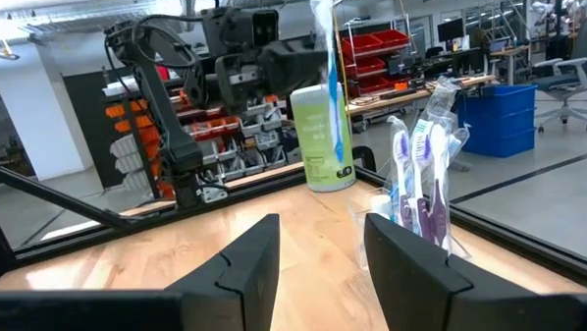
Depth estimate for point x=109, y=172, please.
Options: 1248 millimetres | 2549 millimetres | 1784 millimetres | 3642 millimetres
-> 3642 millimetres
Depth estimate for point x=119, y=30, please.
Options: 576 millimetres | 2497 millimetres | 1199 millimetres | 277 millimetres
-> 576 millimetres
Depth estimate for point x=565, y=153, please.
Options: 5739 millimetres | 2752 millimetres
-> 2752 millimetres
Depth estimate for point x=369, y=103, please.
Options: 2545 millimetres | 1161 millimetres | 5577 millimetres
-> 2545 millimetres
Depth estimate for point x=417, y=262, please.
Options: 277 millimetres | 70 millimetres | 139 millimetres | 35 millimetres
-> 70 millimetres
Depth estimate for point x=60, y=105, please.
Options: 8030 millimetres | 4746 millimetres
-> 4746 millimetres
